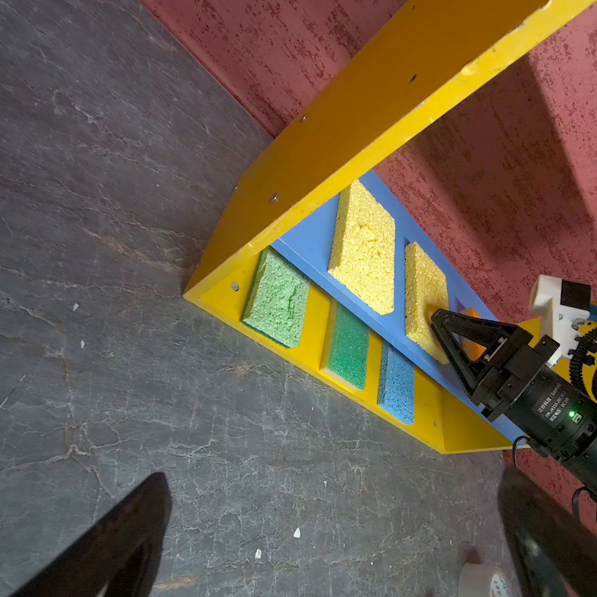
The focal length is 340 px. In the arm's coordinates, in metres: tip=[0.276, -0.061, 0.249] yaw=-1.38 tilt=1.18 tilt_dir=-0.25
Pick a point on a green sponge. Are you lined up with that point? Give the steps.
Green sponge: at (273, 316)
Where the gripper would land, going straight down: (85, 503)
Error right in the picture ≈ 0.121 m
Error up in the picture ≈ 0.170 m
Picture right, in the arm's axes = (cos(yaw), sin(yaw)) = (cos(-1.38), sin(-1.38)) = (0.190, -0.982)
Picture up, in the arm's axes = (-sin(yaw), cos(yaw)) = (0.982, 0.190)
Move = error right × picture right + error up × picture up = 0.121 × (0.190, -0.982) + 0.170 × (0.982, 0.190) = (0.190, -0.087) m
New position = tip + move = (0.276, -0.061) + (0.190, -0.087) = (0.466, -0.148) m
Length of the move = √(0.190² + (-0.087)²) = 0.209 m
Lined up (within 0.02 m)? 0.209 ≥ 0.02, so no
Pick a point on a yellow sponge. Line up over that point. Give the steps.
Yellow sponge: at (362, 243)
Where the gripper would land, going straight down: (85, 503)
Error right in the picture ≈ 0.125 m
Error up in the picture ≈ 0.197 m
Picture right, in the arm's axes = (cos(yaw), sin(yaw)) = (cos(-1.38), sin(-1.38)) = (0.190, -0.982)
Picture up, in the arm's axes = (-sin(yaw), cos(yaw)) = (0.982, 0.190)
Move = error right × picture right + error up × picture up = 0.125 × (0.190, -0.982) + 0.197 × (0.982, 0.190) = (0.217, -0.085) m
New position = tip + move = (0.276, -0.061) + (0.217, -0.085) = (0.493, -0.146) m
Length of the move = √(0.217² + (-0.085)²) = 0.233 m
Lined up before moving (within 0.02 m)? 0.233 ≥ 0.02, so no
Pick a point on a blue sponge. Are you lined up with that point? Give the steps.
Blue sponge: at (396, 386)
Where the gripper would land, going straight down: (85, 503)
Error right in the picture ≈ 0.364 m
Error up in the picture ≈ 0.145 m
Picture right, in the arm's axes = (cos(yaw), sin(yaw)) = (cos(-1.38), sin(-1.38)) = (0.190, -0.982)
Picture up, in the arm's axes = (-sin(yaw), cos(yaw)) = (0.982, 0.190)
Move = error right × picture right + error up × picture up = 0.364 × (0.190, -0.982) + 0.145 × (0.982, 0.190) = (0.212, -0.330) m
New position = tip + move = (0.276, -0.061) + (0.212, -0.330) = (0.488, -0.391) m
Length of the move = √(0.212² + (-0.330)²) = 0.392 m
Lined up (within 0.02 m)? 0.392 ≥ 0.02, so no
